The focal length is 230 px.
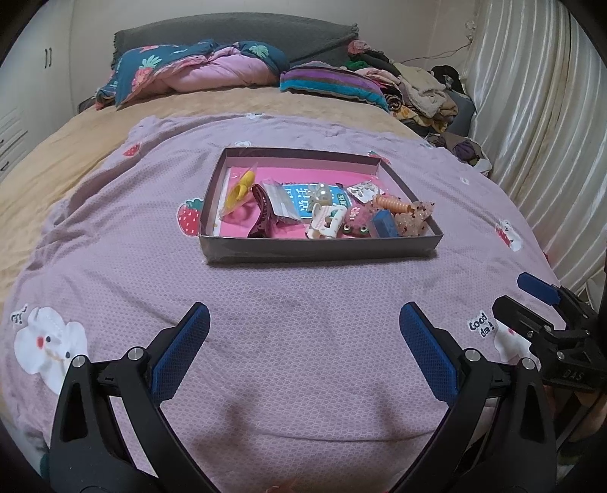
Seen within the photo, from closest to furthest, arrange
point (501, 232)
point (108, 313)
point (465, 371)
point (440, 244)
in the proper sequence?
point (465, 371)
point (108, 313)
point (440, 244)
point (501, 232)

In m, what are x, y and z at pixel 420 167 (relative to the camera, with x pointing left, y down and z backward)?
(-0.293, -0.184, -0.509)

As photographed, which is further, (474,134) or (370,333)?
(474,134)

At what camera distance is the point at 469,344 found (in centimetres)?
20.3

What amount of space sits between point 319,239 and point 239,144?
0.322m

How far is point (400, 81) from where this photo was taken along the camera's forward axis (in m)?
1.374

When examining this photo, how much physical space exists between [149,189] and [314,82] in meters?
1.054

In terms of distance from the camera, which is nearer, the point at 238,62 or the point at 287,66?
the point at 238,62

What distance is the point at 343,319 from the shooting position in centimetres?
21.5

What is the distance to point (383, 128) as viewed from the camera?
776 mm

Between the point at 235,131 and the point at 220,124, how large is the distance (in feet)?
0.207

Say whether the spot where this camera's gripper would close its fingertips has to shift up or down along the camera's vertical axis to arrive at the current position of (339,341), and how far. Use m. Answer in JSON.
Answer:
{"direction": "down", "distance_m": 0.057}

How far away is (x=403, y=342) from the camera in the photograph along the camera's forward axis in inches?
8.04

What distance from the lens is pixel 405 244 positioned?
0.878 ft

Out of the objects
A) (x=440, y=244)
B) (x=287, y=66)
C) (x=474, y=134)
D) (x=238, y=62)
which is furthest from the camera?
(x=474, y=134)

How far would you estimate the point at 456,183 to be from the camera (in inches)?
19.57

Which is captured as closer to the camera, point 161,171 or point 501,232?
point 161,171

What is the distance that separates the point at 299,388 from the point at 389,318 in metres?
0.117

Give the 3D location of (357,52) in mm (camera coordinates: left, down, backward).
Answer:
(-461, -1603, -1465)

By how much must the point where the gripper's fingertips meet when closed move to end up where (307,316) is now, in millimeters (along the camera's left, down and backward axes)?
(-4, 36, -83)

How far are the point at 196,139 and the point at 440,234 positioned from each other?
49.5cm

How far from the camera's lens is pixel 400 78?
4.603 ft

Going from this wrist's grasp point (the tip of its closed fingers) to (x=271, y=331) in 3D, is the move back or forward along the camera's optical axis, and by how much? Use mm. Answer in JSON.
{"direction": "forward", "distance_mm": 67}

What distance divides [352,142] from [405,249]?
1.235 ft

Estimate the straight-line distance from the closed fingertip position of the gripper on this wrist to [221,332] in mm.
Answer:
102

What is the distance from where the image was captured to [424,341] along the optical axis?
0.262 ft

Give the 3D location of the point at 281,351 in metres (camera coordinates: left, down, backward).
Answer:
(0.019, 0.095, -0.186)
